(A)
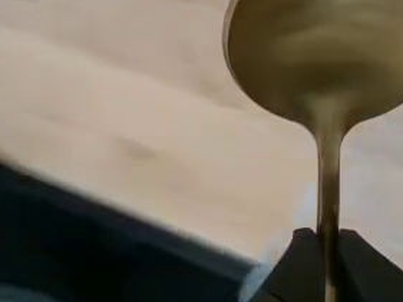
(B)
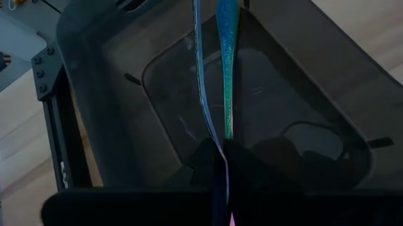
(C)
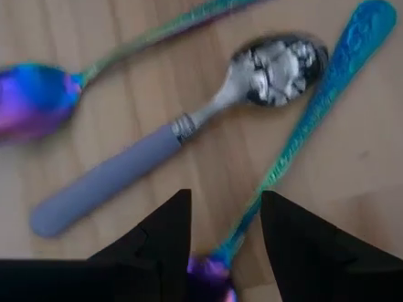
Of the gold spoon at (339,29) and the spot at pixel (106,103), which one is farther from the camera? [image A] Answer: the spot at pixel (106,103)
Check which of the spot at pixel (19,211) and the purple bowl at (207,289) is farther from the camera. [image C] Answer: the spot at pixel (19,211)
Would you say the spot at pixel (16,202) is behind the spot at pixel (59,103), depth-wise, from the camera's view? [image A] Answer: yes
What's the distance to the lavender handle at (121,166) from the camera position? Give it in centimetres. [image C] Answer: 13.7 cm
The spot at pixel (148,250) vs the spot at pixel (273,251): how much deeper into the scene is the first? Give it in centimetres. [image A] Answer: 5.3 cm
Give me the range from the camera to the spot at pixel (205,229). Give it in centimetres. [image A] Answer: 29.1 cm
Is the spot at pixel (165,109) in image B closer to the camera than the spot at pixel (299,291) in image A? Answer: no
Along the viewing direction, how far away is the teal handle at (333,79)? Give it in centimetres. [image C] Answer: 13.4 cm
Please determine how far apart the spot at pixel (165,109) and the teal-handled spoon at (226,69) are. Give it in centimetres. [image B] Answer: 6.6 cm
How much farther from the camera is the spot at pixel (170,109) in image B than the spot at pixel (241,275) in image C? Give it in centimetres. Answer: 5.9 cm
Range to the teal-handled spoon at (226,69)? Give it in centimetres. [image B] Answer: 16.5 cm
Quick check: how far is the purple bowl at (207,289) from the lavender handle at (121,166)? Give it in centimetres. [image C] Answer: 6.6 cm
